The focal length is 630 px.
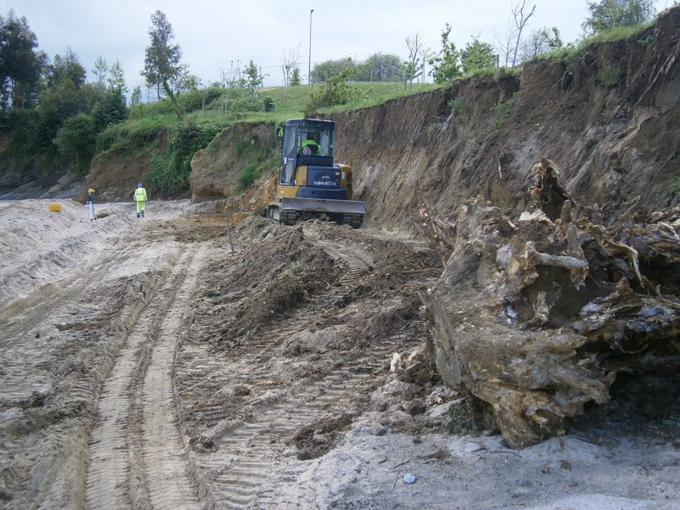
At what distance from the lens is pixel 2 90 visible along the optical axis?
55.3 m

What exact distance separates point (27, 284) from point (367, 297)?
743 cm

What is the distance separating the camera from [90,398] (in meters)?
6.43

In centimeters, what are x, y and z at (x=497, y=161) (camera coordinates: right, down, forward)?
(337, -201, 1341)

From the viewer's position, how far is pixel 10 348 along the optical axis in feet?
28.0

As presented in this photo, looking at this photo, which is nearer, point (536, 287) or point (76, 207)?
point (536, 287)

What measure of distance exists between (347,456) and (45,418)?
3148mm

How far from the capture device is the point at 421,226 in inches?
302

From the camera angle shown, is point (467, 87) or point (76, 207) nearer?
point (467, 87)

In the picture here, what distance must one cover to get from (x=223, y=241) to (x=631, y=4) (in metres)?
12.8

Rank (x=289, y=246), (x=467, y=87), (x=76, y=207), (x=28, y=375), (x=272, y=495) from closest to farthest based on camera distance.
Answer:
(x=272, y=495), (x=28, y=375), (x=289, y=246), (x=467, y=87), (x=76, y=207)

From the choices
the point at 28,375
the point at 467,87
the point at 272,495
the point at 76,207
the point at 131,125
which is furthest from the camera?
the point at 131,125

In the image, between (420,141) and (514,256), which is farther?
(420,141)

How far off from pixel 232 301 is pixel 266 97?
3305 cm

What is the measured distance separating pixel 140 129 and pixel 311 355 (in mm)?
36607

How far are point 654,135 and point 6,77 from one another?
196ft

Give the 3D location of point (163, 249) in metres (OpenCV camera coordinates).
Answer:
(-4.69, -0.15, 16.69)

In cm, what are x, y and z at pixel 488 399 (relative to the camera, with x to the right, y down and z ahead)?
(101, 99, 428)

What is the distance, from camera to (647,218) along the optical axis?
580 cm

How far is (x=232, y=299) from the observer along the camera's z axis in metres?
10.6

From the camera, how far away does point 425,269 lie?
10148 mm

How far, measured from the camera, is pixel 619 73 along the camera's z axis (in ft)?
37.7

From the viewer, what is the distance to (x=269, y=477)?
4.66m
